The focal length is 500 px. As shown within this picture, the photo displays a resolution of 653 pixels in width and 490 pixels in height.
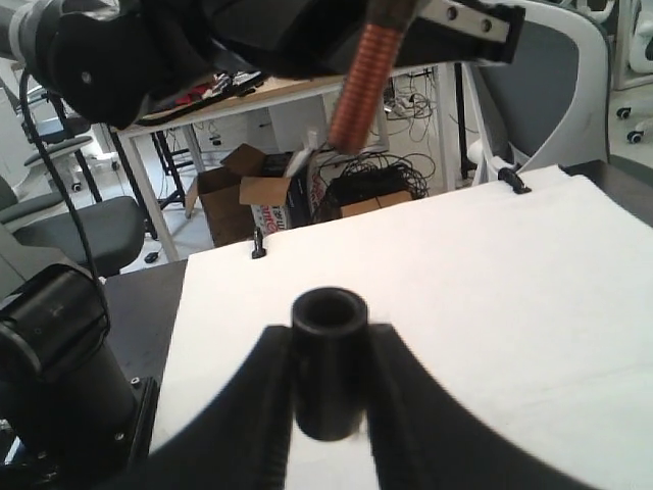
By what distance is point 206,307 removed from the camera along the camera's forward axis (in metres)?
0.648

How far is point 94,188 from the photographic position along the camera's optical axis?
111.88 inches

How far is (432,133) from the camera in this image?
3185 millimetres

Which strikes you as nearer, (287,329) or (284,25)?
(287,329)

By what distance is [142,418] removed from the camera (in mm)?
480

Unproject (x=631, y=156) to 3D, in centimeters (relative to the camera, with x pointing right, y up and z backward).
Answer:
(143.4, 30.9, -238.8)

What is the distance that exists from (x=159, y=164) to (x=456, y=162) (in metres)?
1.928

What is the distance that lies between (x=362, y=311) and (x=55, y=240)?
5.953 ft

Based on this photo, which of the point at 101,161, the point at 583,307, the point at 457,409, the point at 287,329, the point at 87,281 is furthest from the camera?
the point at 101,161

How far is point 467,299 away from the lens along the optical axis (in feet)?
1.836

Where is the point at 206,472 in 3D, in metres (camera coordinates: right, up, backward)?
(-0.015, -0.031, -0.064)

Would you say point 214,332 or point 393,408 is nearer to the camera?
point 393,408

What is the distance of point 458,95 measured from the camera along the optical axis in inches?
94.68

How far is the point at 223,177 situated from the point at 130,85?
2.248m

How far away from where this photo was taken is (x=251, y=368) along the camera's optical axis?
9.4cm

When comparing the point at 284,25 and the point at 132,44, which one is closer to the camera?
the point at 284,25

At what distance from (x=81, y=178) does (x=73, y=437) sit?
11.255ft

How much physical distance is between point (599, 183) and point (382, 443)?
0.744 metres

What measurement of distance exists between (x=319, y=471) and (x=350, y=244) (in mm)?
356

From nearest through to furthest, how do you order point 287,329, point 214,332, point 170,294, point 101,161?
point 287,329 → point 214,332 → point 170,294 → point 101,161

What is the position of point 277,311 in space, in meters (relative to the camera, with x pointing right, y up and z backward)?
(-0.062, -0.110, -0.610)

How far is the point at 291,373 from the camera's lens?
0.347ft

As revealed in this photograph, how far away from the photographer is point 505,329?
0.507 m
